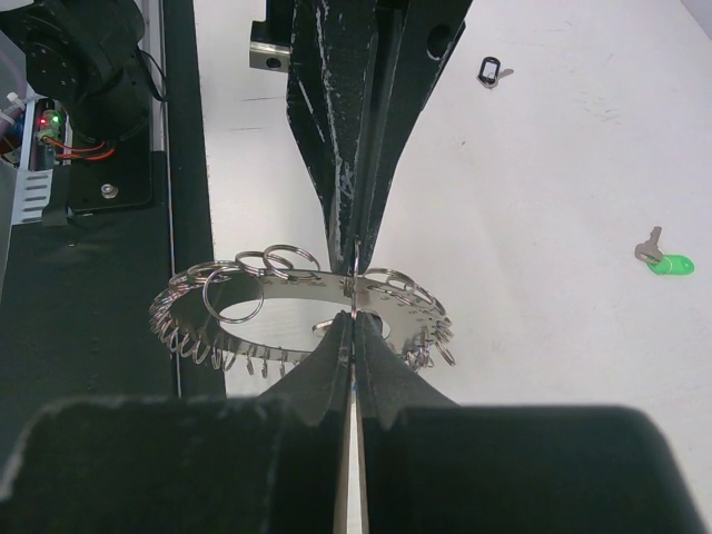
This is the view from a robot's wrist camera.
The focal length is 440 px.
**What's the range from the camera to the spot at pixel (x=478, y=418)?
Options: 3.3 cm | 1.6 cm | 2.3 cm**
3.3 cm

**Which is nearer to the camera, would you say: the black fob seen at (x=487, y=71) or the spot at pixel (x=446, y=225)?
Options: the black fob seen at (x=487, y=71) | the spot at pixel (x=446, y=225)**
the spot at pixel (x=446, y=225)

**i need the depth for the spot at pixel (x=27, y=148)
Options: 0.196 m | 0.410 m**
0.410 m

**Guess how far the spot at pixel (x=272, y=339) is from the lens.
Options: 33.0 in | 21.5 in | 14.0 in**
14.0 in

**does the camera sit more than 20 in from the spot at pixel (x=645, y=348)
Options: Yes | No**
No

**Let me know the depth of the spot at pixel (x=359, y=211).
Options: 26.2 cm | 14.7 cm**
14.7 cm

